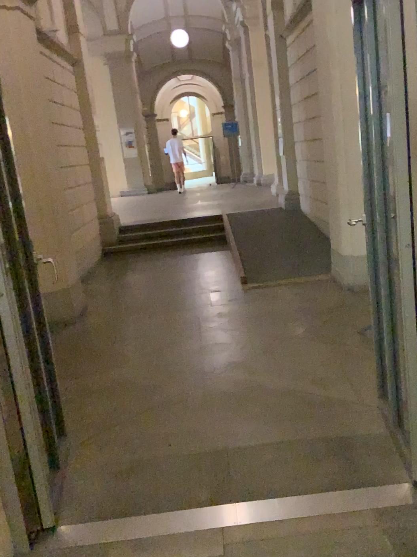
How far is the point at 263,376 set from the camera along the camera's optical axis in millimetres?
4096

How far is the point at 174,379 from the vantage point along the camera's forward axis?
4224 millimetres

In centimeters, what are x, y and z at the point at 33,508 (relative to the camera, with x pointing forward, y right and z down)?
(257, -70, 92)

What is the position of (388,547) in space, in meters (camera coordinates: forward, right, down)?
(2.26, 0.65, 0.97)

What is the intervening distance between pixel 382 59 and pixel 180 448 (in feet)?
6.72

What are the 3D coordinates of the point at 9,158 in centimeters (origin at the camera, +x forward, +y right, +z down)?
(293, -90, -54)

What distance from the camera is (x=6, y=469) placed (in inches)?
97.4

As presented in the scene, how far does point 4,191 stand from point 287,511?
1.76 m

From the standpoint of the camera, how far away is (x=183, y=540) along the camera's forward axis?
2.46 meters

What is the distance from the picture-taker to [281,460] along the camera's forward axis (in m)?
2.98

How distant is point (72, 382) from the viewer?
4.40 metres

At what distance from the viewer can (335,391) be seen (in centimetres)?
373

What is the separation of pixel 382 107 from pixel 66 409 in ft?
8.36

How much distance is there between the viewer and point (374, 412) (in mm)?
3356

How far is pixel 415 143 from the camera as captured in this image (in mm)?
2268
